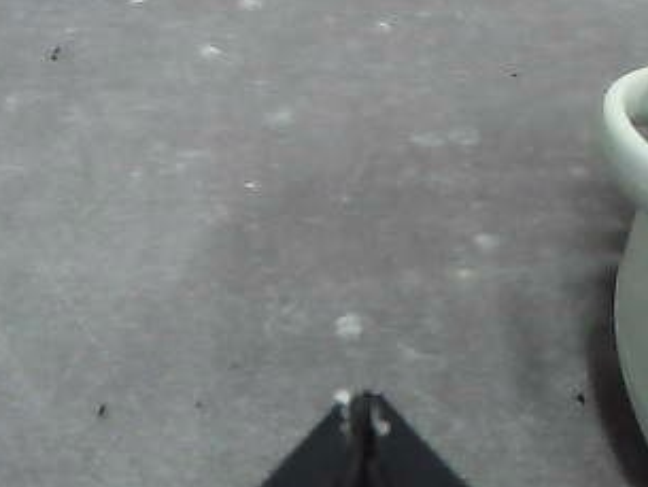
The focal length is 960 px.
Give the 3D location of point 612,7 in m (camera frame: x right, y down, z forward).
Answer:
(0.177, -0.145, 0.585)

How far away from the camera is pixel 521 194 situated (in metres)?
0.40

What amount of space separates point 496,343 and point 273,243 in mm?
95

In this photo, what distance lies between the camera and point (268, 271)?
1.165ft

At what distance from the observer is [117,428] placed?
290mm

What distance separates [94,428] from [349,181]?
0.534 feet

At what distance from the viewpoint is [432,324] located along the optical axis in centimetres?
33.3

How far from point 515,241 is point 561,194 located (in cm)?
4.4

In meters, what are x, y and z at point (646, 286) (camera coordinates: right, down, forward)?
(0.085, 0.011, 0.250)

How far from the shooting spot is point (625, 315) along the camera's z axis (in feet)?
0.88

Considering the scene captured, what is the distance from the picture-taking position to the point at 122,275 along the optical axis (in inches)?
13.82

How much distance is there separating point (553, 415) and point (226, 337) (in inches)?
4.32

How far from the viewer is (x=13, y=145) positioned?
0.42m

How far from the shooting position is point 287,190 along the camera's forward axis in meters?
0.40

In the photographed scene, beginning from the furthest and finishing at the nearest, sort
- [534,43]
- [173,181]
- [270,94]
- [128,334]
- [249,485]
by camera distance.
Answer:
[534,43], [270,94], [173,181], [128,334], [249,485]

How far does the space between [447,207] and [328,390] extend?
11.8 centimetres

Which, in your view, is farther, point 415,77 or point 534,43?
point 534,43

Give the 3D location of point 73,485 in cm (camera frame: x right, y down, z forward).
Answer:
(-6.9, 6.7, 27.2)

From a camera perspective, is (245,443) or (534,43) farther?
(534,43)

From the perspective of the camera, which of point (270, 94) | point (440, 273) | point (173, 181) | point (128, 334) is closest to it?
point (128, 334)

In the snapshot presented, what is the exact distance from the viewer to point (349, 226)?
0.38 metres

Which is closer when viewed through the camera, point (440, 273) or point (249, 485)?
point (249, 485)
